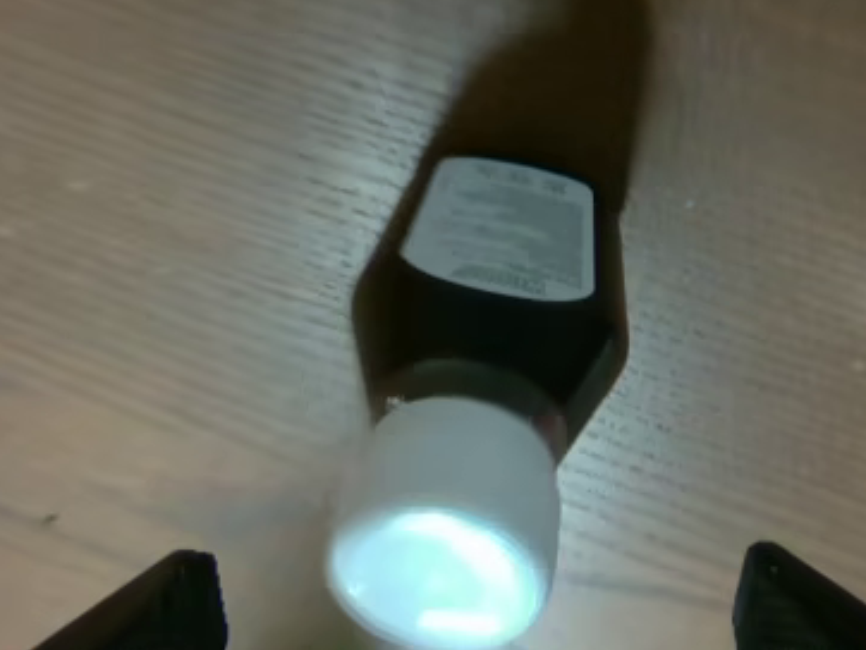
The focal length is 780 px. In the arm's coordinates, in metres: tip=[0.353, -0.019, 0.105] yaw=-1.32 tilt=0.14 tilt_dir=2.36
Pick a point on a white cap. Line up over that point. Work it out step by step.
White cap: pixel (443, 541)
Spot straight below the gripper: (451, 580)
Offset right in the image ≈ -0.001 m
Offset up in the image ≈ 0.007 m
Image right, in the arm's axes = (cos(yaw), sin(yaw)) = (cos(-1.32), sin(-1.32)) = (0.248, -0.969)
Image up, in the arm's axes = (-sin(yaw), cos(yaw)) = (0.969, 0.248)
Move = offset right × image right + offset up × image up = -0.001 × (0.248, -0.969) + 0.007 × (0.969, 0.248) = (0.007, 0.003) m
New position = tip + move = (0.353, -0.019) + (0.007, 0.003) = (0.360, -0.016) m
Length of the move = √(0.007² + 0.003²) = 0.008 m
Lined up before moving (within 0.02 m)? 0.008 < 0.02, so yes
